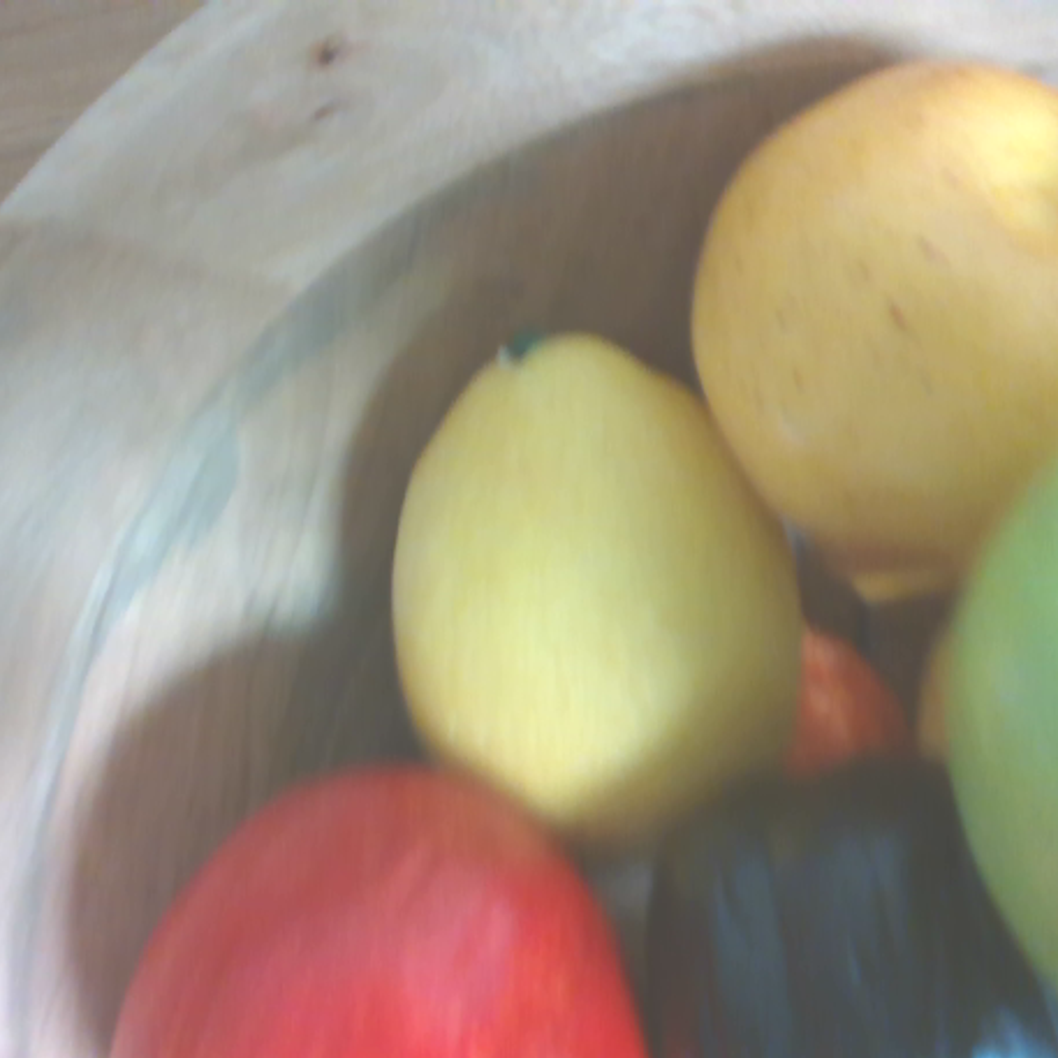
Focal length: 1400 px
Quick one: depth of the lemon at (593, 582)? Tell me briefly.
The depth is 21 cm.
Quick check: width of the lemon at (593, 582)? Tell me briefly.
Roughly 6 cm.
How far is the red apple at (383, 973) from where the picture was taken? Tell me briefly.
It's roughly 18 cm from the lens.
